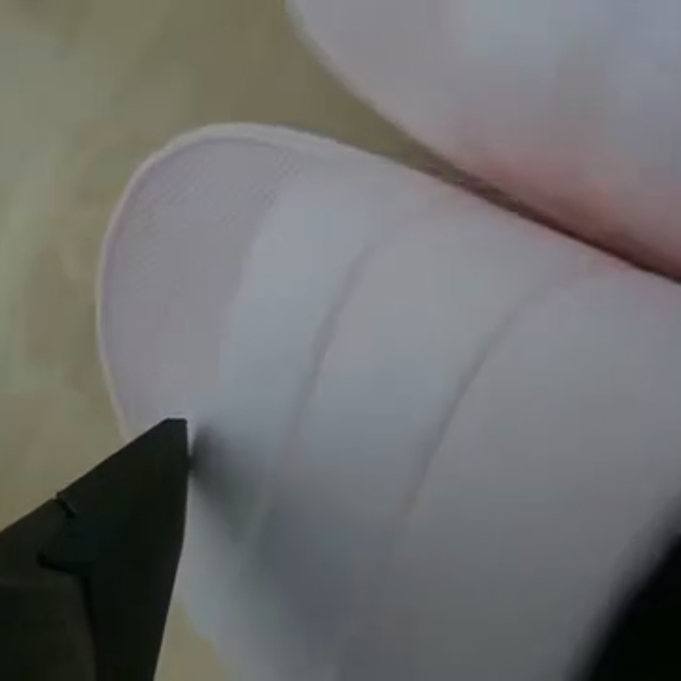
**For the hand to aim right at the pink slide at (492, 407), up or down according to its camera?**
up

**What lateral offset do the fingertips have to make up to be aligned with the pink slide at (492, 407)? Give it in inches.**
right by 0.8 inches

